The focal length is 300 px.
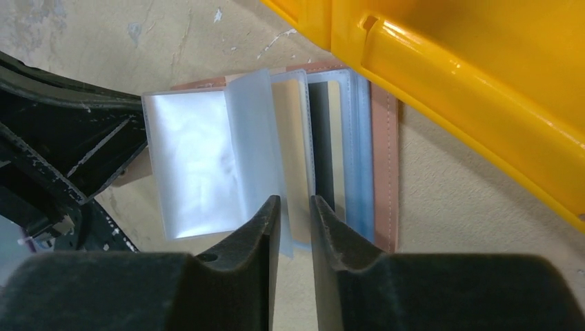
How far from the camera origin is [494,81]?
8.8 cm

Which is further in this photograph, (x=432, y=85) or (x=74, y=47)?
(x=74, y=47)

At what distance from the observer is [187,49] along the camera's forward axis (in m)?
0.201

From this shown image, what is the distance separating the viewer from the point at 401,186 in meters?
0.150

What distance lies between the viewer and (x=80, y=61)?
26.7 centimetres

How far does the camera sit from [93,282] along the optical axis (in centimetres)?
3.2

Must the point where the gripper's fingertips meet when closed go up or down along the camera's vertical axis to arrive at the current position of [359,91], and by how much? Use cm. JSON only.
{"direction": "up", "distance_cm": 5.3}

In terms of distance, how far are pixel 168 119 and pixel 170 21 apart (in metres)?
0.076

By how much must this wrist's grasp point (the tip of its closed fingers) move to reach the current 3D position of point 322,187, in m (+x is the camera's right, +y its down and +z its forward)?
(0.015, -0.006, 0.015)

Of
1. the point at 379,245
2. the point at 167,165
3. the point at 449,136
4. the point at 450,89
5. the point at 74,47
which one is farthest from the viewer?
the point at 74,47

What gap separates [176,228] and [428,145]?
15.7 cm

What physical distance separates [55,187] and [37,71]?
62 millimetres

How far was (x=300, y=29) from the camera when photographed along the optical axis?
122mm

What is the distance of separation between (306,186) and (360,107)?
0.158 feet

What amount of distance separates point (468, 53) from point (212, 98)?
135 millimetres

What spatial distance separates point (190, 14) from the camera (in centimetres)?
19.3

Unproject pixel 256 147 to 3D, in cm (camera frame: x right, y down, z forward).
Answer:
(-2.4, -1.3, 17.1)

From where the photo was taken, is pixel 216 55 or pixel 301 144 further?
pixel 216 55

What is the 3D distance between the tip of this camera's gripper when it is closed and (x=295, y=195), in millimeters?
13

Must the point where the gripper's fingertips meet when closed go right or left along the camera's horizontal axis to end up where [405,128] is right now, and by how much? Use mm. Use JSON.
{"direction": "right", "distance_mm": 53}

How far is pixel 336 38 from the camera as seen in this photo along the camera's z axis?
4.28 inches

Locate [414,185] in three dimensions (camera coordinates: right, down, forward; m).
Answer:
(0.057, 0.007, 0.147)

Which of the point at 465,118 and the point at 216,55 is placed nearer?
the point at 465,118

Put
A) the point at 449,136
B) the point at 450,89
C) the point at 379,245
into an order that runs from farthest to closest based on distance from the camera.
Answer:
the point at 379,245, the point at 449,136, the point at 450,89

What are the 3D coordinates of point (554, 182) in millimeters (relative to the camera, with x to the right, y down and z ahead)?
(78, 4, 90)

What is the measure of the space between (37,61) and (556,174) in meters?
0.423

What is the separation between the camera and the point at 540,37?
111 millimetres
